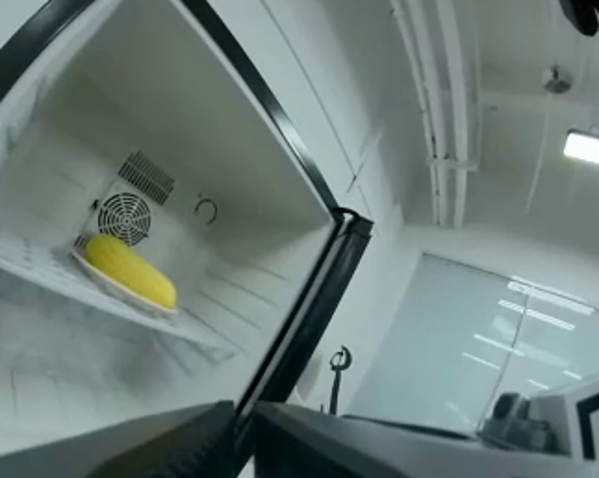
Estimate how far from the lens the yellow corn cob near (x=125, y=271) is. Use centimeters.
27.5 cm
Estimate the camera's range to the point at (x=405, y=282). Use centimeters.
291.4 cm
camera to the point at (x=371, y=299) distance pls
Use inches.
110.5 in
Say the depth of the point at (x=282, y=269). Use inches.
16.3 in
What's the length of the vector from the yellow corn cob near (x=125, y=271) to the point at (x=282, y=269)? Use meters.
0.222 m
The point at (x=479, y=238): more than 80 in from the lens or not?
Yes
